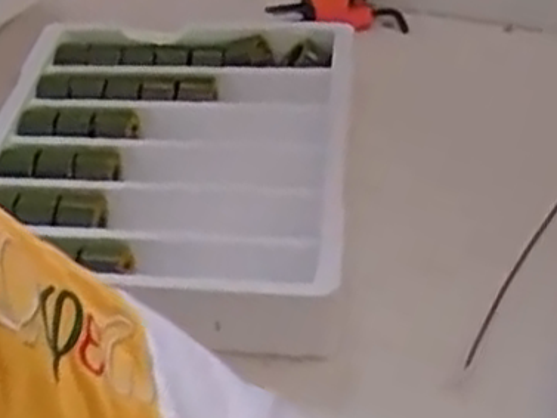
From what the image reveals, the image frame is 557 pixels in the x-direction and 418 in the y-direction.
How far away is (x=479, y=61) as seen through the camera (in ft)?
2.996

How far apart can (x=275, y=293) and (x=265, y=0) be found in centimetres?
44.9

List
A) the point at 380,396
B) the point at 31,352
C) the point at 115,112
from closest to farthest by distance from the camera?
the point at 31,352
the point at 380,396
the point at 115,112

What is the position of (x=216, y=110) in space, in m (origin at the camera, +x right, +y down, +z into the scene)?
(-0.046, -0.073, 0.743)

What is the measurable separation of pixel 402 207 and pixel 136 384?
517 mm

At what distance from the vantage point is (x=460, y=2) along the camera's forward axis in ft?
3.073

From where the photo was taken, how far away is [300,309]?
59.5cm

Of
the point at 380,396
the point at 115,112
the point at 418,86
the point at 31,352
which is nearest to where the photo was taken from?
the point at 31,352

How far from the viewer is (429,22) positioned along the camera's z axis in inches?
37.72

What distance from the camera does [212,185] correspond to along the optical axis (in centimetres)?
67.5

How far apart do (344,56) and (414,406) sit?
0.306 m

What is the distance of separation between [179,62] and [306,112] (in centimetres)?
12.3

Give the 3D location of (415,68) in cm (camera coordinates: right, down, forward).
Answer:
(12.3, -12.7, 92.4)

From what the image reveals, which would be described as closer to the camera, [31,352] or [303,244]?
[31,352]

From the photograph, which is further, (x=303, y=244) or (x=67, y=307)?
(x=303, y=244)

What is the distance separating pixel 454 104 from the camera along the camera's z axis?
3.019 feet

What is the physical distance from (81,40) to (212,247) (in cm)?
27.8

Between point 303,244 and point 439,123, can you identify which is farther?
point 439,123

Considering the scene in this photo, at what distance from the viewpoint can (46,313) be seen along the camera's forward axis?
28.1 cm

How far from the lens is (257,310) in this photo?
23.83 inches

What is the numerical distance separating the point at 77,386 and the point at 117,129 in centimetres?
46.5

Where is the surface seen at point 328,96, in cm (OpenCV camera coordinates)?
(3.7, -8.2, 74.8)

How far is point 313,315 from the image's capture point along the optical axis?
0.595 m
